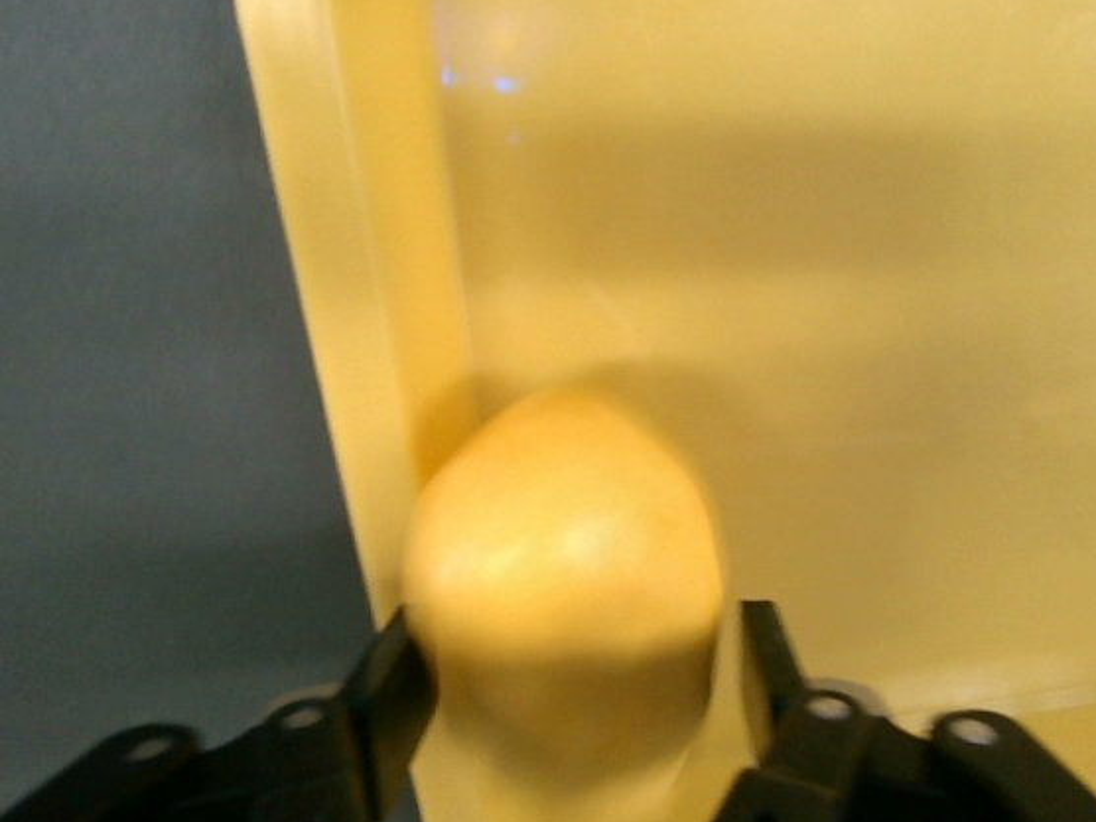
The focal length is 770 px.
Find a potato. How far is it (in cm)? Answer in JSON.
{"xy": [562, 550], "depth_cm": 13.1}
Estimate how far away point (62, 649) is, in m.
0.192
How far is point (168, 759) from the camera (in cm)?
10.2
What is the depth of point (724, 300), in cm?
17.8
